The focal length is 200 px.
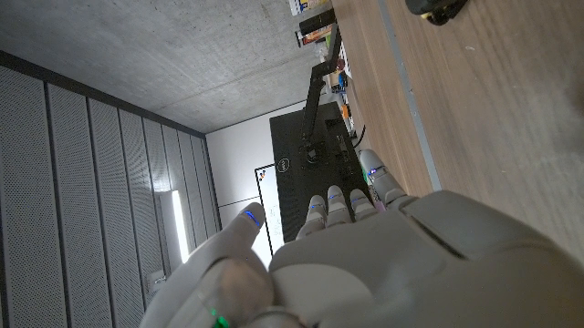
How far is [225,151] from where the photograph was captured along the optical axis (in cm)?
237.1

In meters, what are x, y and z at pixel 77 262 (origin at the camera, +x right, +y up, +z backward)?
(-1.144, -0.433, -1.073)

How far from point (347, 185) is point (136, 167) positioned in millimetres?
1581

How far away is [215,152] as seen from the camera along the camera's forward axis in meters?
2.379

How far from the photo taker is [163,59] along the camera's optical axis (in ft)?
4.169

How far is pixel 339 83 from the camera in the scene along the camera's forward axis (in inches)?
45.82

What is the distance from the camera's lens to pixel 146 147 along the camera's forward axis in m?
1.642

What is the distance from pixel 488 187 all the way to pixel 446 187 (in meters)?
0.058

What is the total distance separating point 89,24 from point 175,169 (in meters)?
1.101

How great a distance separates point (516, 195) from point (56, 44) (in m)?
1.721

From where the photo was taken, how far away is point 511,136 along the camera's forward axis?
0.409 feet

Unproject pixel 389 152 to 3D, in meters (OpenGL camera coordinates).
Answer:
(0.173, 0.036, -0.363)

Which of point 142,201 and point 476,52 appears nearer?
point 476,52

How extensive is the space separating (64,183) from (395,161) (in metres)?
1.614

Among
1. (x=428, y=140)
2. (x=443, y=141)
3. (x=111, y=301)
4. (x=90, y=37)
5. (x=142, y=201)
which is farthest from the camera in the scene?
(x=142, y=201)

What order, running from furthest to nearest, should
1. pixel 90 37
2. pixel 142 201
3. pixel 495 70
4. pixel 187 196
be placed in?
pixel 187 196, pixel 142 201, pixel 90 37, pixel 495 70

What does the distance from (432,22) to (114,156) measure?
182.4 cm

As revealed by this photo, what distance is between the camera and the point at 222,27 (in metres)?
1.167

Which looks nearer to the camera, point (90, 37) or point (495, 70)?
point (495, 70)

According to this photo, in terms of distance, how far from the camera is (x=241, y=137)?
7.778 ft

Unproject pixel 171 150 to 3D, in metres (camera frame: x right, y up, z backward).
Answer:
(-1.130, 0.199, -1.874)

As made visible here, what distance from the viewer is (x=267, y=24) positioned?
1224 millimetres
